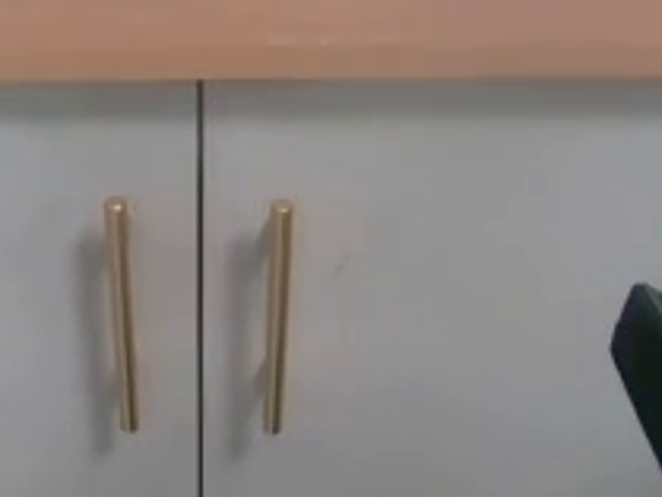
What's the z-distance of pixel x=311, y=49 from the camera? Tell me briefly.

About 47.9 cm from the camera.

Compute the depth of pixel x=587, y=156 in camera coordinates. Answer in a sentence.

It's about 53.7 cm away.

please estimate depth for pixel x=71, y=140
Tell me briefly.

Around 50.0 cm.

